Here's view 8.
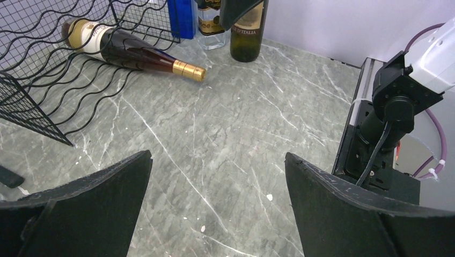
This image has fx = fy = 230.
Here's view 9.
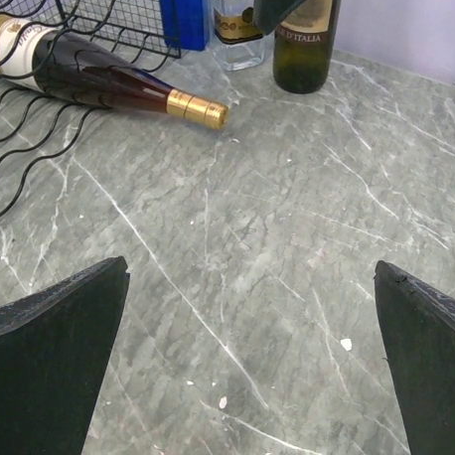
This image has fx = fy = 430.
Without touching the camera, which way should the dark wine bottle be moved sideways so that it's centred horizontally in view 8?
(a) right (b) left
a
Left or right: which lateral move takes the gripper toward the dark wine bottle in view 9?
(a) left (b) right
a
